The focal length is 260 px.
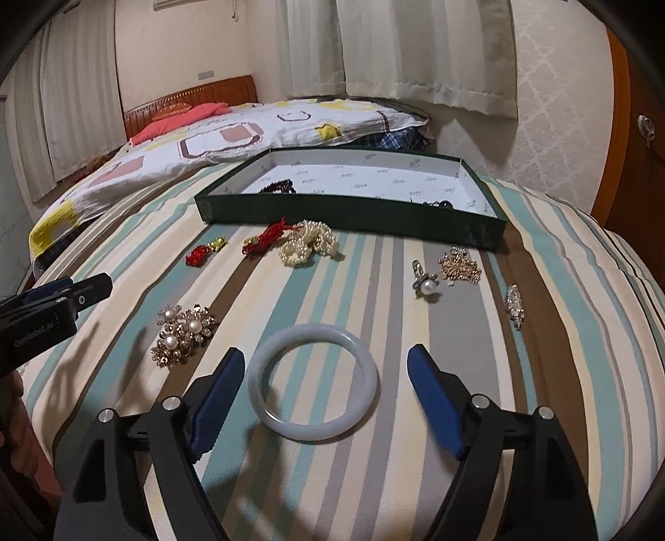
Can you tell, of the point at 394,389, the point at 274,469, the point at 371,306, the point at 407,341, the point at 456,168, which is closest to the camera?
the point at 274,469

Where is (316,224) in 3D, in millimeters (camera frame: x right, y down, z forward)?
(-6, -53, 219)

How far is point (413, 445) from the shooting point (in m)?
0.101

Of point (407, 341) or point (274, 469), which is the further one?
point (407, 341)

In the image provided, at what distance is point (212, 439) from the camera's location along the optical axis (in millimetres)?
69

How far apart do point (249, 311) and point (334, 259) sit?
8.1cm

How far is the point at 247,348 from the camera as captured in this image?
0.492ft

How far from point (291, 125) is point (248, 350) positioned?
78.5cm

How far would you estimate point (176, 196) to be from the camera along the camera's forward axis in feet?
1.188

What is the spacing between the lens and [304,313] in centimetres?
16.8

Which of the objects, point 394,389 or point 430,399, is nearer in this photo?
point 430,399

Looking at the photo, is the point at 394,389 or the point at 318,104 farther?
the point at 318,104

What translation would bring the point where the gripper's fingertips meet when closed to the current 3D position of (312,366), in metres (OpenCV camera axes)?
(-0.008, 0.009, 0.010)

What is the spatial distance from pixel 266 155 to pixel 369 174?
18.2 cm

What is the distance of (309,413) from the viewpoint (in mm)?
118

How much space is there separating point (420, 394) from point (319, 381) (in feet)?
0.185

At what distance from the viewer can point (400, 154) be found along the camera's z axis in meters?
0.351

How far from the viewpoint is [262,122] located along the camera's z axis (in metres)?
0.717

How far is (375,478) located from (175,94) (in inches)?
113.37

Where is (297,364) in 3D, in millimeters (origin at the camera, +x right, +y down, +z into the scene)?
(-15, 45, 141)

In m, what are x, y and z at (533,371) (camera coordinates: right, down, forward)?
(0.135, 0.055, 0.115)

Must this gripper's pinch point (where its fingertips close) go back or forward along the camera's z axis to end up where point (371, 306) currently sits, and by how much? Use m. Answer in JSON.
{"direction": "forward", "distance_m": 0.040}

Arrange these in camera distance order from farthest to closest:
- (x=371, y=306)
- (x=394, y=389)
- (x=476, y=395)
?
(x=371, y=306), (x=394, y=389), (x=476, y=395)

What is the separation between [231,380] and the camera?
9.6 centimetres

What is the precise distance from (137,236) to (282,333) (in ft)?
0.924

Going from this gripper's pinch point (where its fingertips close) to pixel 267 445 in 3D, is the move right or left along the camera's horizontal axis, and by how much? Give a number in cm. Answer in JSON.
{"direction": "left", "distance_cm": 2.9}

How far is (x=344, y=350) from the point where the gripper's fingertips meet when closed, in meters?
0.020
